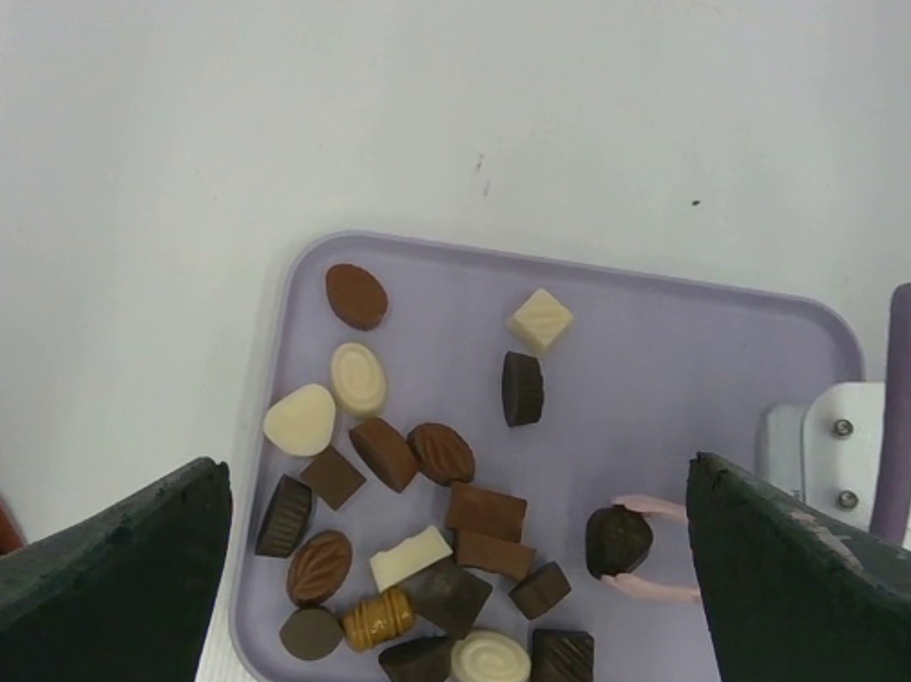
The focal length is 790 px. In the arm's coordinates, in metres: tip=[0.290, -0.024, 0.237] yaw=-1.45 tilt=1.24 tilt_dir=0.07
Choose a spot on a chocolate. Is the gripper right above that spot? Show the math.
Chocolate: pixel (446, 460)
Where the gripper would land: (398, 576)
Gap right in the image ≈ 0.022 m
Gap up in the image ≈ 0.053 m
Image right, in the arm's axes = (cos(yaw), sin(yaw)) = (cos(-1.45), sin(-1.45)) = (0.121, -0.993)
Image up, in the arm's axes = (-sin(yaw), cos(yaw)) = (0.993, 0.121)
Move = gap right × image right + gap up × image up = 0.022 × (0.121, -0.993) + 0.053 × (0.993, 0.121) = (0.055, -0.015) m
New position = tip + move = (0.290, -0.024) + (0.055, -0.015) = (0.345, -0.039) m
Distance to move = √(0.055² + (-0.015)²) = 0.057 m
Lined up (within 0.02 m)? 0.057 ≥ 0.02, so no
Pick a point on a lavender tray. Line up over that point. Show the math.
Lavender tray: pixel (681, 355)
Where the gripper would land: (398, 576)
Gap right in the image ≈ 0.148 m
Gap up in the image ≈ 0.116 m
Image right, in the arm's axes = (cos(yaw), sin(yaw)) = (cos(-1.45), sin(-1.45)) = (0.121, -0.993)
Image up, in the arm's axes = (-sin(yaw), cos(yaw)) = (0.993, 0.121)
Move = gap right × image right + gap up × image up = 0.148 × (0.121, -0.993) + 0.116 × (0.993, 0.121) = (0.133, -0.133) m
New position = tip + move = (0.290, -0.024) + (0.133, -0.133) = (0.423, -0.157) m
Distance to move = √(0.133² + (-0.133)²) = 0.188 m
Lined up already (within 0.02 m)? 0.188 ≥ 0.02, so no
